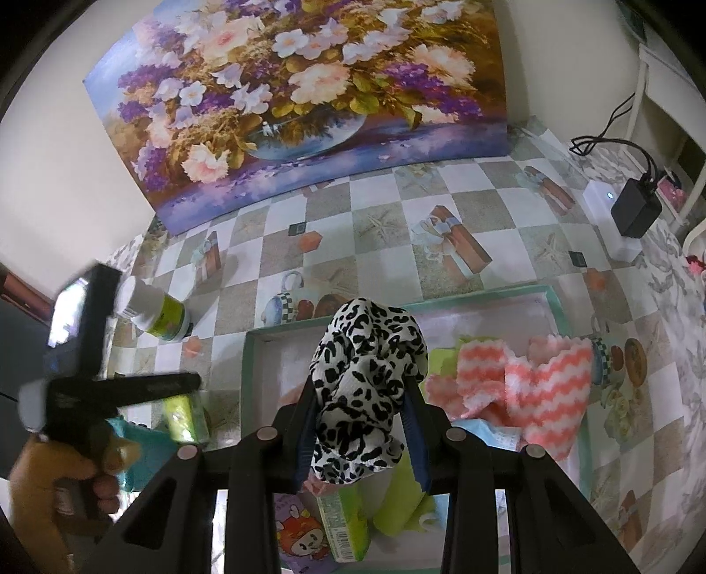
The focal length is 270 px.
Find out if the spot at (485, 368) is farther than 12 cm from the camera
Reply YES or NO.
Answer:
YES
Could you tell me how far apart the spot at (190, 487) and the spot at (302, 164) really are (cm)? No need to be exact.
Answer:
38 cm
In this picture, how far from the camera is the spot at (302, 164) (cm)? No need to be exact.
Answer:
34 cm
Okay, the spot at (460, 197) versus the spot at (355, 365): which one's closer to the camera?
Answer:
The spot at (355, 365)
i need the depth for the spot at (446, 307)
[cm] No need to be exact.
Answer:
23 cm
